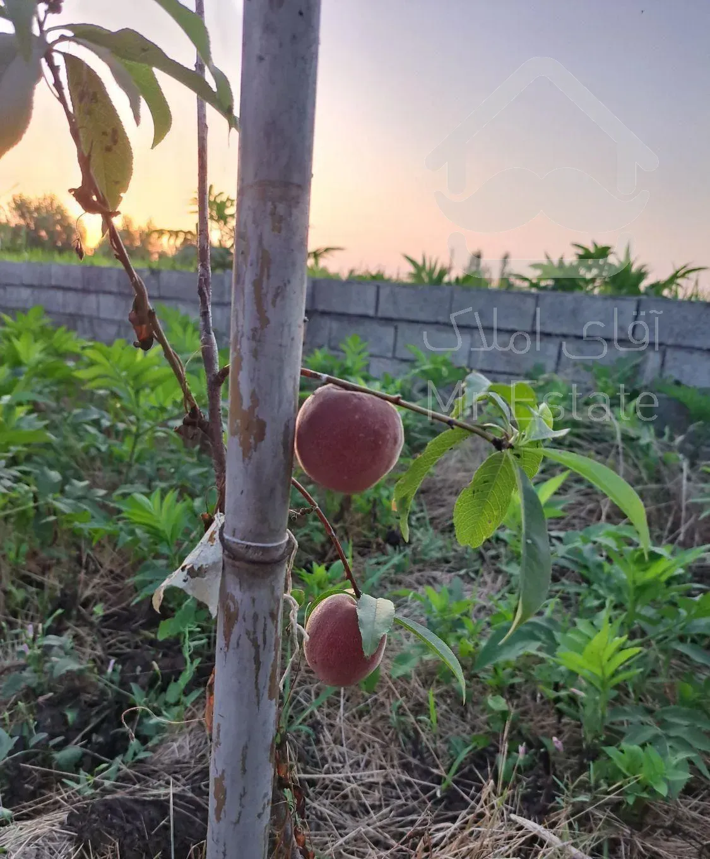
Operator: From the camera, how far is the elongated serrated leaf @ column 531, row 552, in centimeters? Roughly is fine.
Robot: approximately 63 cm
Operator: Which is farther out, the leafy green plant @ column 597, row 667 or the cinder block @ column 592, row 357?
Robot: the cinder block
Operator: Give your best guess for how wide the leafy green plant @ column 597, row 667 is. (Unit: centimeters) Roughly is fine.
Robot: approximately 12 cm
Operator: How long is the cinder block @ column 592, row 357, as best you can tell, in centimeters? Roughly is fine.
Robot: approximately 33 cm
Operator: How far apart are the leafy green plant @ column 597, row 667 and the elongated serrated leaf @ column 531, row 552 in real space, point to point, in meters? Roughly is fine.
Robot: approximately 0.66 m
